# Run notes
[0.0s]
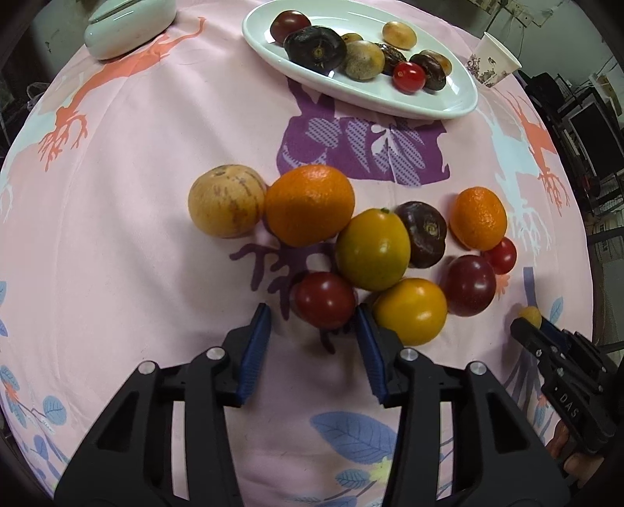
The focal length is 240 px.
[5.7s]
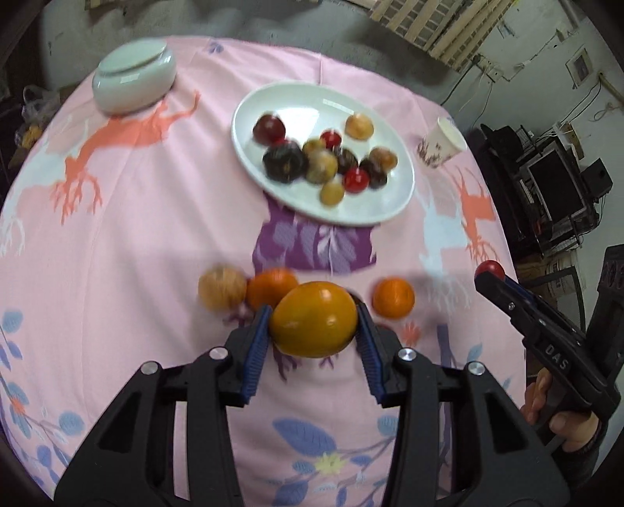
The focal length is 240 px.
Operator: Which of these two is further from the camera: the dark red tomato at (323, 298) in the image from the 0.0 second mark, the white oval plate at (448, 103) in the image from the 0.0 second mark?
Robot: Farther: the white oval plate
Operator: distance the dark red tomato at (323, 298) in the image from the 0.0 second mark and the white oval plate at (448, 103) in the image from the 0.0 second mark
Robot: Straight line: 22.7cm.
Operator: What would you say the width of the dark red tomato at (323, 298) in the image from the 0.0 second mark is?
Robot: 3.2cm
